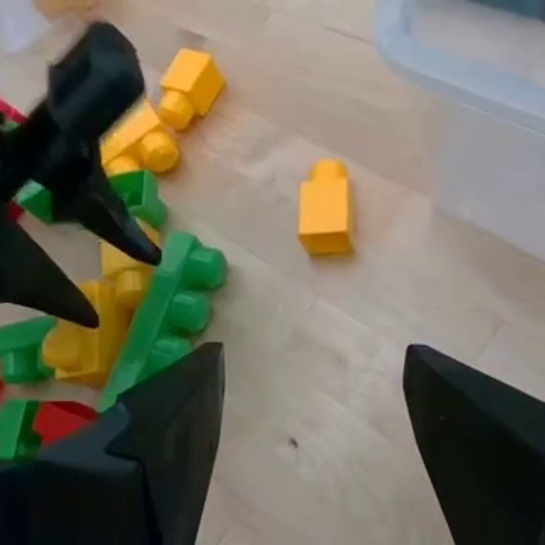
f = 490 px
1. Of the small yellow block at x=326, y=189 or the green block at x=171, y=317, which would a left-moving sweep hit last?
The green block
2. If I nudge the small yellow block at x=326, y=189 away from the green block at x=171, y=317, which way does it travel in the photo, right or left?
Right
